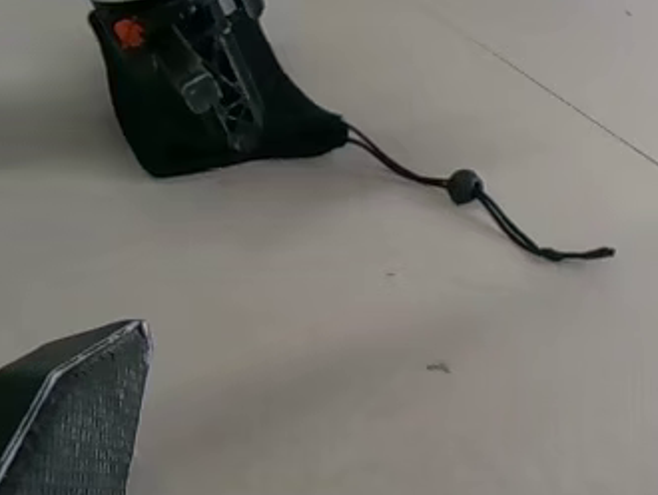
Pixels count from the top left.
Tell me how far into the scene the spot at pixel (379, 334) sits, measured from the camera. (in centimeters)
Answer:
29.6 centimeters
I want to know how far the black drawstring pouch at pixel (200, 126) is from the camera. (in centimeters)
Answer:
35.0 centimeters
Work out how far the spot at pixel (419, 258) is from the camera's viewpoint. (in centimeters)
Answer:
33.5 centimeters
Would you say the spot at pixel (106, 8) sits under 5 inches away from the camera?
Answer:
no
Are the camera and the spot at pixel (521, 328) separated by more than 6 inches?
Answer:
yes
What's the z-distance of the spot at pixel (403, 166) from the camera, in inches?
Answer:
15.3 inches
